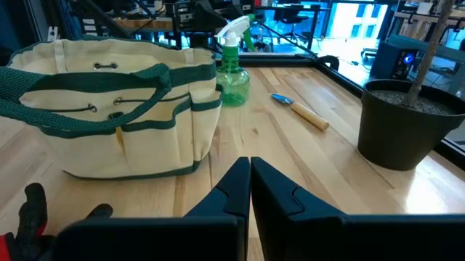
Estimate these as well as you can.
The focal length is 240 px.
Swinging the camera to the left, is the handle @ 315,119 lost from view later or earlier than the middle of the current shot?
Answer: earlier
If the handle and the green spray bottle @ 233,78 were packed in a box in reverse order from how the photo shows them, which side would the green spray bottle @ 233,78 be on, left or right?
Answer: right
